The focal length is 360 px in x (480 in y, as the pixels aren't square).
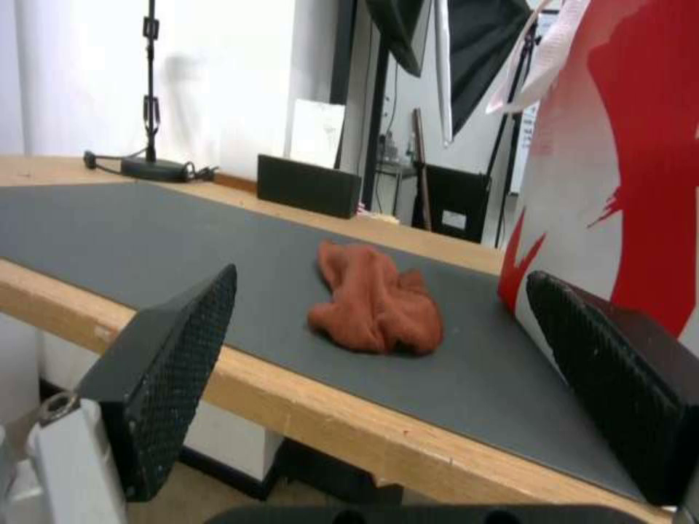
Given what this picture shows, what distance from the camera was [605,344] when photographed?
8.9cm

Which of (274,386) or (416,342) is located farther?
(416,342)

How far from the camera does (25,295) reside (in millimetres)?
285

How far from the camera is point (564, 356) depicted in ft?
0.347

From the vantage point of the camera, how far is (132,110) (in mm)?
1030

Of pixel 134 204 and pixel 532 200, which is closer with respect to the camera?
pixel 532 200

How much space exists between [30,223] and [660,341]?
57.5 centimetres

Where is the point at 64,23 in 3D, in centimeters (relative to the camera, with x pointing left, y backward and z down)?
(84.0, -104.5, -53.1)

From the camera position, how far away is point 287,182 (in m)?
0.821

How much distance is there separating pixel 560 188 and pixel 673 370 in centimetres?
28.7

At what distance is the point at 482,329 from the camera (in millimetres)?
381

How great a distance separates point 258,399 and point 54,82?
4.252ft

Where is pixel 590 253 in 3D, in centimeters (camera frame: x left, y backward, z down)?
(-18.8, -27.5, -0.6)

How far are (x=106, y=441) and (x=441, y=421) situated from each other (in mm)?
201

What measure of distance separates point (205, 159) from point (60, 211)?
53.1 cm

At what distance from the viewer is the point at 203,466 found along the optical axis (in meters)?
1.178

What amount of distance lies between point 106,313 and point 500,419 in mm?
301

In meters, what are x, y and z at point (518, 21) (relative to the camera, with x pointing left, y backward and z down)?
(-0.652, -1.360, -0.700)

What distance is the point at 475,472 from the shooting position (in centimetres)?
19.8

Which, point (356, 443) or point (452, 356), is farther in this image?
point (452, 356)

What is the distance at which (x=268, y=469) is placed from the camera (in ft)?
3.725

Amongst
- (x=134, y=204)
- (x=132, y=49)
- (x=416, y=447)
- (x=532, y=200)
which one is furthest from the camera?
(x=132, y=49)

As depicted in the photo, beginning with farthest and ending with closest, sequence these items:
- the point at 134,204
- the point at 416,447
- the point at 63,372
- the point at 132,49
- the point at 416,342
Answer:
the point at 63,372 > the point at 132,49 > the point at 134,204 > the point at 416,342 > the point at 416,447
